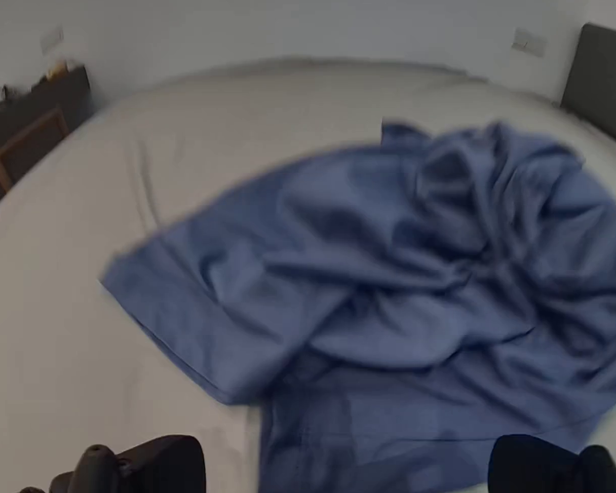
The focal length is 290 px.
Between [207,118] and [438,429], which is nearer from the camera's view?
[438,429]

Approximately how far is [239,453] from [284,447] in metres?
0.024

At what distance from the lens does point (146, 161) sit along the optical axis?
35.5cm

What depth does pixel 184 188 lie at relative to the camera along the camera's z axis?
0.942 ft

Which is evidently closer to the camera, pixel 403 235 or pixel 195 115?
pixel 403 235

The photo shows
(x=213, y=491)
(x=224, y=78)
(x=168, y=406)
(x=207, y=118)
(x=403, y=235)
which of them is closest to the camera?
(x=213, y=491)

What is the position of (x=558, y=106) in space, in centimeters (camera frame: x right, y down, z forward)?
(108.3, -72.7, 89.0)

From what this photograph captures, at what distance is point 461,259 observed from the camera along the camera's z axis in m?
0.167

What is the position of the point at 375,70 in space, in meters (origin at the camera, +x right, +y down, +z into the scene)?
(0.173, -0.523, 0.740)

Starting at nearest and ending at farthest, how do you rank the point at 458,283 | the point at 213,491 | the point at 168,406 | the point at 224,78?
the point at 213,491 → the point at 168,406 → the point at 458,283 → the point at 224,78

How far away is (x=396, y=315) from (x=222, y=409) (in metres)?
0.108

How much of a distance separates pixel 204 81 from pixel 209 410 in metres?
0.862

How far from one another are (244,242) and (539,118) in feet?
2.763

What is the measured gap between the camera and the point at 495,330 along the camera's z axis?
0.134 m

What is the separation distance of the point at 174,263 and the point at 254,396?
122mm

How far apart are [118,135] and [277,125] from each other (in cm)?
34.2

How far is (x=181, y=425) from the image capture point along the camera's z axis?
12.3 cm

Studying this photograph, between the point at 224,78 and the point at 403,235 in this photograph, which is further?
the point at 224,78

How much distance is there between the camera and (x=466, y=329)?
13.4 cm

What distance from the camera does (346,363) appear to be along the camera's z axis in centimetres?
13.7

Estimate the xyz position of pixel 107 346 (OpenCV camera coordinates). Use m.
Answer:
(-0.140, 0.059, 0.160)

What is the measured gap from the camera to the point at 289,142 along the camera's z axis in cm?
34.9

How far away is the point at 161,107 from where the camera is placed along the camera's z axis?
0.572 meters
